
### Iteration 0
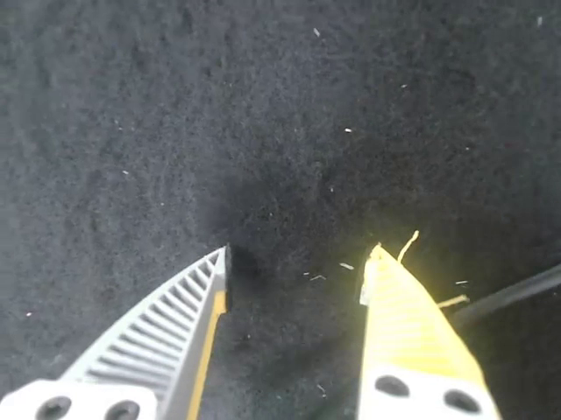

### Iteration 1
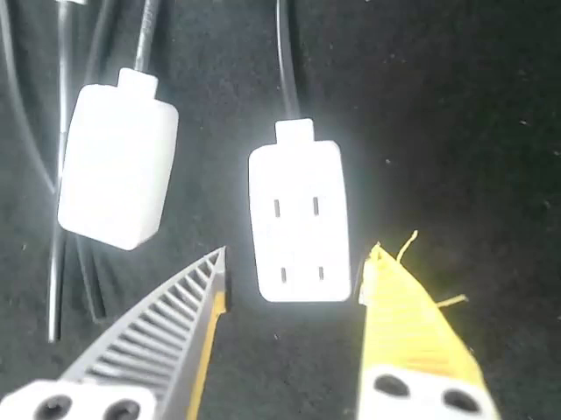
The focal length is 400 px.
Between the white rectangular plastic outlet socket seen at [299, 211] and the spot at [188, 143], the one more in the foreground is the white rectangular plastic outlet socket seen at [299, 211].
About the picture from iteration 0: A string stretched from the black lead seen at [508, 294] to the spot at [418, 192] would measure 1.7 inches.
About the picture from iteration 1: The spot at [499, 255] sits 5.0 inches from the camera.
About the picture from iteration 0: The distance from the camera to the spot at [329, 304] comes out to 4.9 inches.
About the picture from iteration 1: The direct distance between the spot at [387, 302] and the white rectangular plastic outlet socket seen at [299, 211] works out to 1.3 inches.
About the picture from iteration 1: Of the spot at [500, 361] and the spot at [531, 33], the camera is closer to the spot at [531, 33].
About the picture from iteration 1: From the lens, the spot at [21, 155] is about 6.4 inches away.
